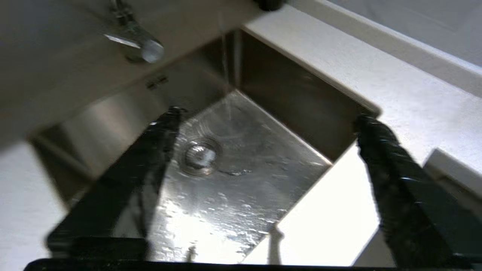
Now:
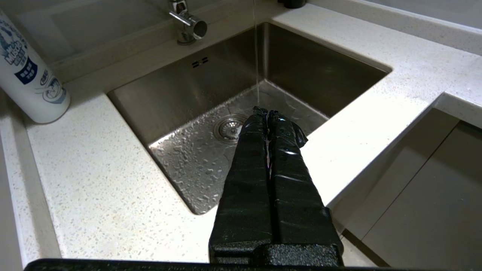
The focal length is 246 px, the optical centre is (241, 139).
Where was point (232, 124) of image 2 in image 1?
[200, 149]
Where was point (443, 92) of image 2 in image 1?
[436, 148]
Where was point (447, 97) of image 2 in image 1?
[440, 155]
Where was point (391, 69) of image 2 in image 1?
[380, 111]
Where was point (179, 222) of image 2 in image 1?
out of view
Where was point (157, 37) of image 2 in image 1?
[100, 52]
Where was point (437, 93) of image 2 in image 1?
[430, 149]
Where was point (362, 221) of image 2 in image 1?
hidden
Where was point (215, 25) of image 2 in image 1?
[174, 34]
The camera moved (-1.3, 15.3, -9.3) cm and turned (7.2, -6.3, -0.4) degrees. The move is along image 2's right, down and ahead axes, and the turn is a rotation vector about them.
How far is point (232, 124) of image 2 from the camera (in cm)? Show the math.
Match in image 1: (200, 149)
Lens distortion: small
Corrected for the turn = (200, 149) rotated by (-7.2, 6.3, 0.4) degrees = (227, 180)
Parallax in y = 180 - 124 = 56 px
Pixels from centre = 180 - 139 = 41 px
Depth = (focal length * move down - pixels from centre * move ahead) / parallax = (246 * 15.3 - 41 * (-9.3)) / 56 = (3763.8 - (-381.3)) / 56 = 4145.1 / 56 = 74.0 cm
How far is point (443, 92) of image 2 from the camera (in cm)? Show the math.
Match in image 1: (436, 148)
Lens distortion: small
Corrected for the turn = (436, 148) rotated by (-7.2, 6.3, 0.4) degrees = (488, 184)
Parallax in y = 184 - 92 = 92 px
Pixels from centre = 184 - 139 = 45 px
Depth = (focal length * move down - pixels from centre * move ahead) / parallax = (246 * 15.3 - 45 * (-9.3)) / 92 = (3763.8 - (-418.5)) / 92 = 4182.3 / 92 = 45.5 cm
